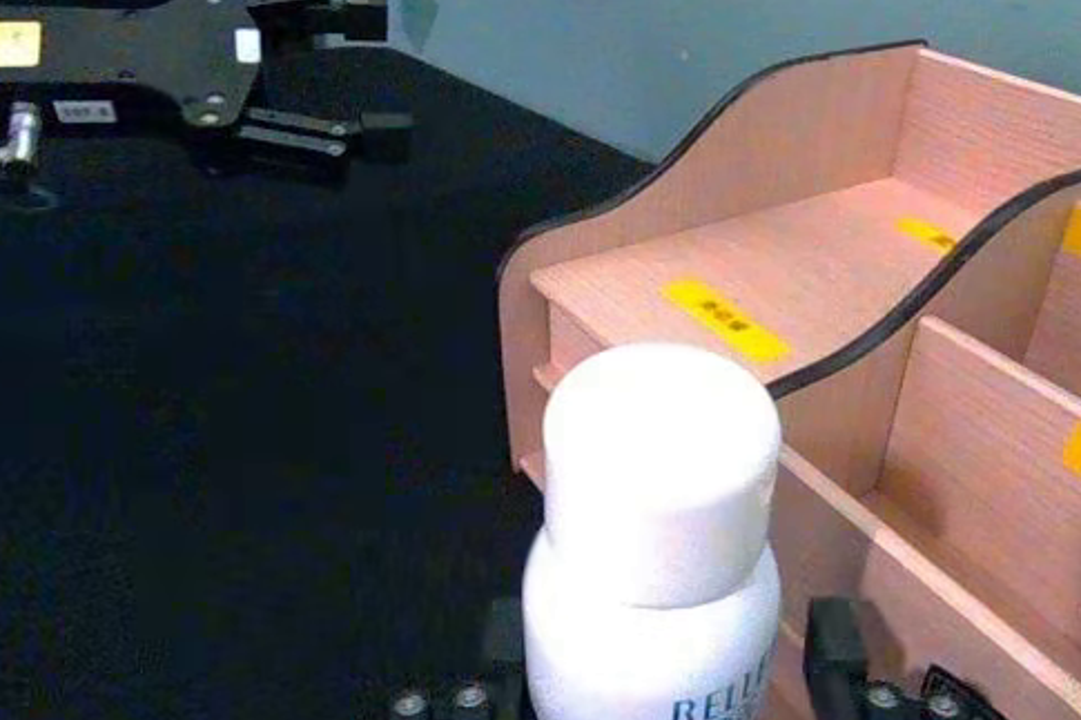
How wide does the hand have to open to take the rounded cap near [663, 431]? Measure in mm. 33
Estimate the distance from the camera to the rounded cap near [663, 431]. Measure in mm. 125
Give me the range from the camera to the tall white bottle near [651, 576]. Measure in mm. 125
